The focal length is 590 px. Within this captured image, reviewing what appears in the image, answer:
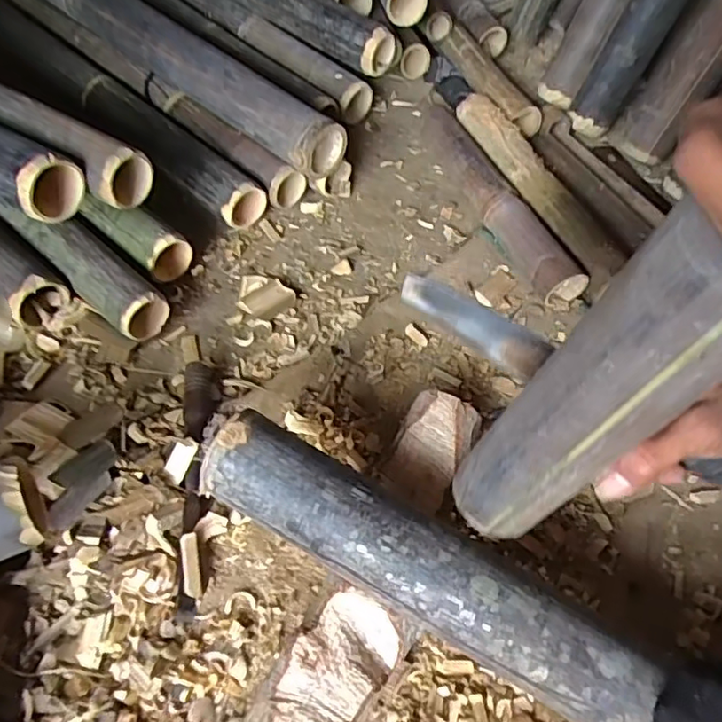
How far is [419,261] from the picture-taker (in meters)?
0.753

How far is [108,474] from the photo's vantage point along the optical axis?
1.765 ft

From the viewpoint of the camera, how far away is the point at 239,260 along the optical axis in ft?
2.400

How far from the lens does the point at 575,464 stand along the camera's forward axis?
0.308 meters

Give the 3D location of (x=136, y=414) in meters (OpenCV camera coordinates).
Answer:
(-0.219, 0.052, 0.579)

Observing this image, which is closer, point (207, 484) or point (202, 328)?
point (207, 484)

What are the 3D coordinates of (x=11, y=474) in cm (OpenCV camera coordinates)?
(-22.3, 7.2, 37.9)

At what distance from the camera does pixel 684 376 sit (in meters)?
0.241

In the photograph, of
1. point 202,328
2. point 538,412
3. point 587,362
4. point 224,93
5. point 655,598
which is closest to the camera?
point 587,362

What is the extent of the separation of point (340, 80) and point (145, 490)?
0.644 meters

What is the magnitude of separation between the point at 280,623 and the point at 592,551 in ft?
0.921

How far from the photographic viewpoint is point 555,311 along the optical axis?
70.9cm

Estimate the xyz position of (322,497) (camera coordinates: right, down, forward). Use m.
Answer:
(-0.028, 0.098, 0.427)

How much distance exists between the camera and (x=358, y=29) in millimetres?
847

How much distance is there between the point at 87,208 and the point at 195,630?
484mm

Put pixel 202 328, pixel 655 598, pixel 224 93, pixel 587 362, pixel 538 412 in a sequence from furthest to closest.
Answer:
pixel 224 93 → pixel 202 328 → pixel 655 598 → pixel 538 412 → pixel 587 362

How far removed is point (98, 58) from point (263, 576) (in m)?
0.797

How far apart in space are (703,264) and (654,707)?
0.313 metres

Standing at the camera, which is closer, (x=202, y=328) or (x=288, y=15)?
(x=202, y=328)

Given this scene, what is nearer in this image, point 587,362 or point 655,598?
point 587,362

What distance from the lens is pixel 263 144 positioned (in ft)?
2.462

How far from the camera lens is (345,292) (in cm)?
71.6

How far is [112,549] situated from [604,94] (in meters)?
0.868
